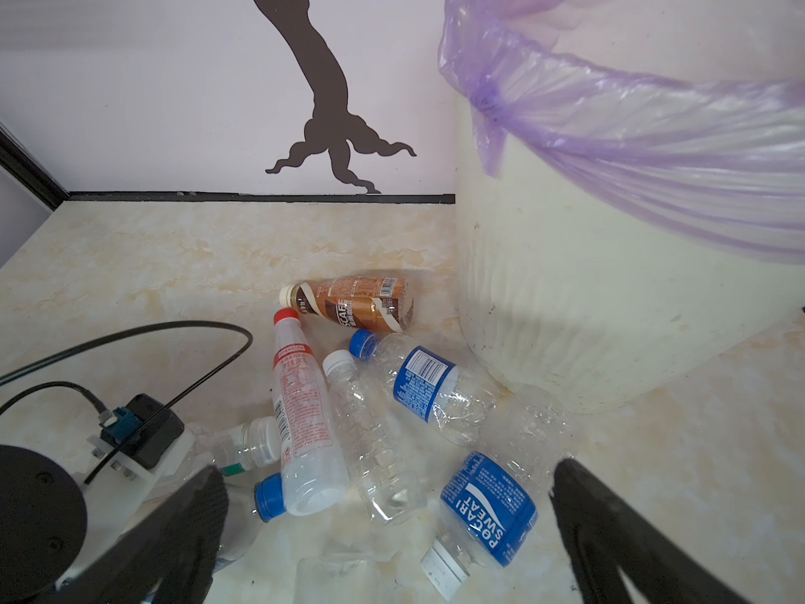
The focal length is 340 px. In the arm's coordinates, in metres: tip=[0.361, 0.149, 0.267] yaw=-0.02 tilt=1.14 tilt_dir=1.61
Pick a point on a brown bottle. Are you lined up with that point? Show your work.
Brown bottle: at (367, 303)
Going straight down, the gripper lands at: (423, 542)
Gap right in the image ≈ -0.044 m
Gap up in the image ≈ 0.194 m
Image right, in the arm's axes = (cos(yaw), sin(yaw)) = (cos(-0.02), sin(-0.02)) = (1.000, -0.020)
Image up, in the arm's axes = (-sin(yaw), cos(yaw)) = (0.020, 1.000)
Move = gap right · image right + gap up · image up = -0.044 · (1.000, -0.020) + 0.194 · (0.020, 1.000) = (-0.040, 0.195) m
Goal = tip + move = (0.361, 0.149) + (-0.040, 0.195) = (0.321, 0.344) m
Distance to move = √((-0.040)² + 0.195²) = 0.199 m
Lined up (within 0.02 m)? 0.199 ≥ 0.02, so no
